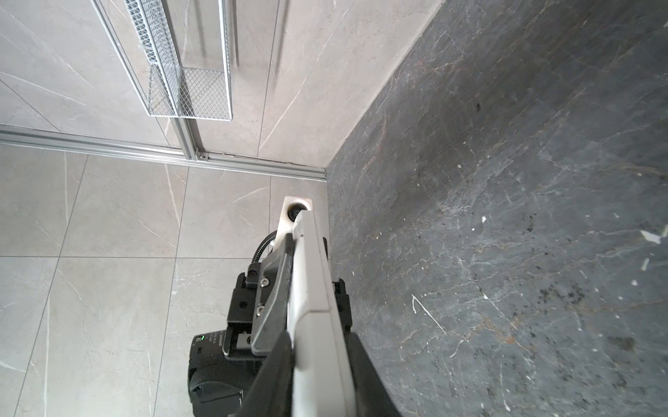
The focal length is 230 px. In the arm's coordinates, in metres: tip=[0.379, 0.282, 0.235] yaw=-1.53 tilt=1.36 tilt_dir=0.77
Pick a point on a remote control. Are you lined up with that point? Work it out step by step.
Remote control: at (314, 307)
Spot straight below the gripper: (627, 323)
Gap right in the picture: about 0.008 m (measured parallel to the ground, though from here the point appears left of the landing spot)
Gap up in the picture: about 0.013 m
Picture right, in the arm's axes = (cos(yaw), sin(yaw)) = (cos(-1.53), sin(-1.53)) = (0.041, -0.999)
Picture up, in the arm's axes = (-sin(yaw), cos(yaw)) = (0.999, 0.041)
Move = gap right * picture right + gap up * picture up = 0.008 * (0.041, -0.999) + 0.013 * (0.999, 0.041) = (0.013, -0.007) m
Target = tip + move = (0.379, 0.282) + (0.013, -0.007) = (0.392, 0.275) m
Length of the move = sqrt(0.013^2 + (-0.007)^2) = 0.015 m
Lined up (within 0.02 m)? 0.015 < 0.02, so yes
